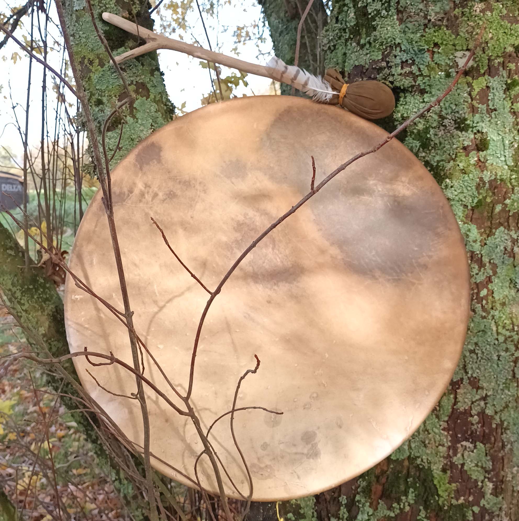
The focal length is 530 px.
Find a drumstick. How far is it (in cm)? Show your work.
Location: (276, 69)
Edges: (102, 18), (393, 106)
Size in pixels = √((393 - 102)² + (106 - 18)²) = 304 px
Real size ≈ 40.4 cm
Depth = focal length × real size / size in pixels = 530 × 40.4 / 304 = 70.4 cm
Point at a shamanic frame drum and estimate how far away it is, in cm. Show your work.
Location: (283, 299)
Edges: (143, 143), (406, 436)
Size in pixels = √((406 - 143)² + (436 - 143)²) = 394 px
Real size ≈ 53.0 cm
Depth = focal length × real size / size in pixels = 530 × 53.0 / 394 = 71.3 cm
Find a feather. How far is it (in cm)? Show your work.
Location: (301, 79)
Edges: (267, 63), (332, 96)
Size in pixels = √((332 - 267)² + (96 - 63)²) = 73 px
Real size ≈ 9.6 cm
Depth = focal length × real size / size in pixels = 530 × 9.6 / 73 = 69.7 cm
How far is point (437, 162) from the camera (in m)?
0.757
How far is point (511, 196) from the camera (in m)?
0.741
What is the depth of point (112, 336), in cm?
72.0
